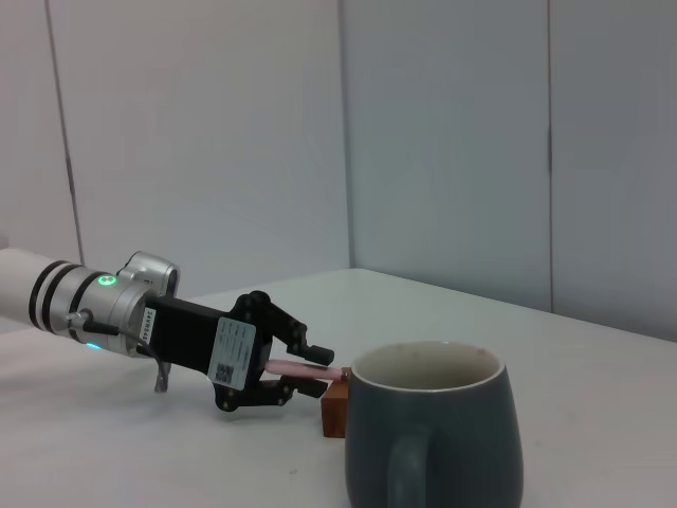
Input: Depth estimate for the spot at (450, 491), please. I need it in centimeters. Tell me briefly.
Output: 29.9 cm, roughly.
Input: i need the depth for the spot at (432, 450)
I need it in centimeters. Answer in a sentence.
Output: The depth is 29.7 cm.
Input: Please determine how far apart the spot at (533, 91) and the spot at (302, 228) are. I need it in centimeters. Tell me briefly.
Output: Straight line: 41.6 cm.
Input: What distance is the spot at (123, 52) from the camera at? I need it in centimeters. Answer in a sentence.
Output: The camera is 81.3 cm from the spot at (123, 52).
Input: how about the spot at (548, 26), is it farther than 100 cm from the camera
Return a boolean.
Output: false
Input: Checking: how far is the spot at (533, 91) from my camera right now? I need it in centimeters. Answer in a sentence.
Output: Its depth is about 73.4 cm.
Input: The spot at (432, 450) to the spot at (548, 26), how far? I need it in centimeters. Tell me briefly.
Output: About 56.2 cm.
